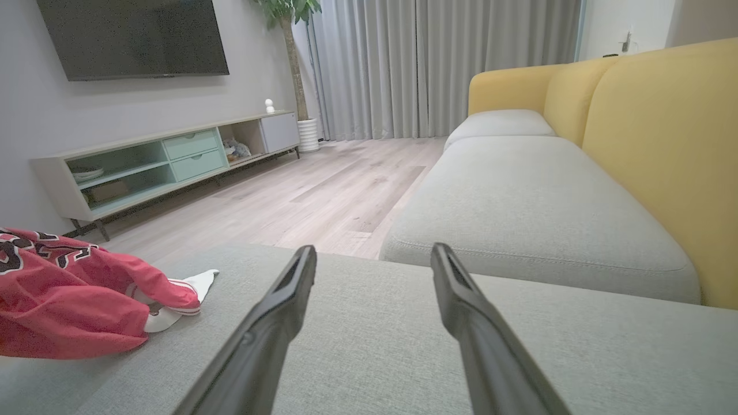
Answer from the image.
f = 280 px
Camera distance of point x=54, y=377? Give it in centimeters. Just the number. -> 31.4
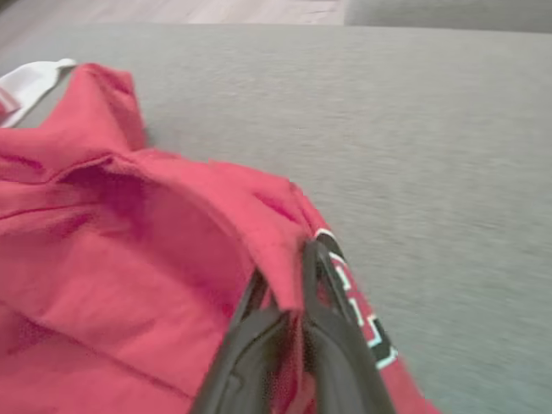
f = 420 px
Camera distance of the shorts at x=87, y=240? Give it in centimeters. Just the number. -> 17.8
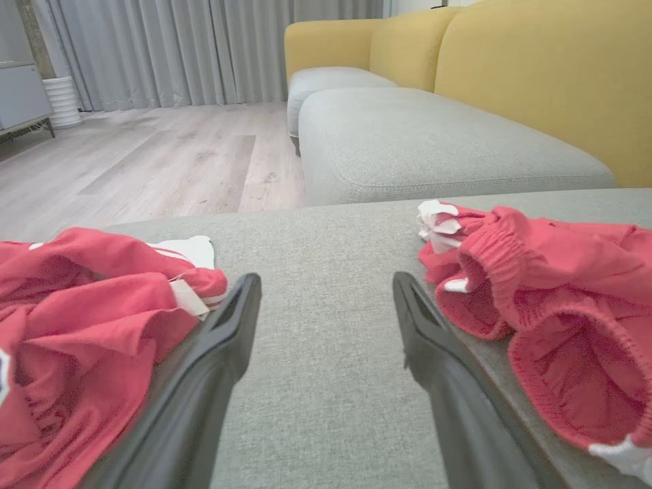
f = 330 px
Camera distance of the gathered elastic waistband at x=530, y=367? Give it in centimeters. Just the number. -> 16.9
